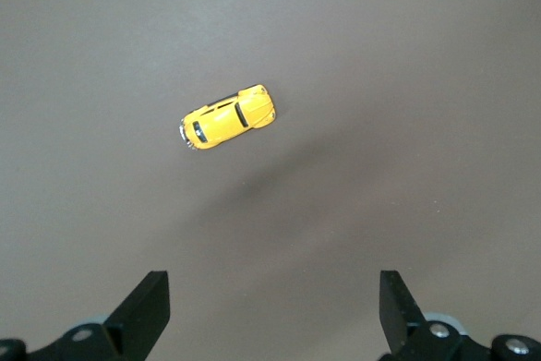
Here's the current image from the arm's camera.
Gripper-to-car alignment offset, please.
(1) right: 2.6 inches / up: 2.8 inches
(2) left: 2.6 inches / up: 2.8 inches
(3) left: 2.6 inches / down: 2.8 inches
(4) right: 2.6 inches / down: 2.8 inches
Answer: 2
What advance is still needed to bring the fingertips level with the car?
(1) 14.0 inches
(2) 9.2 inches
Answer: 2
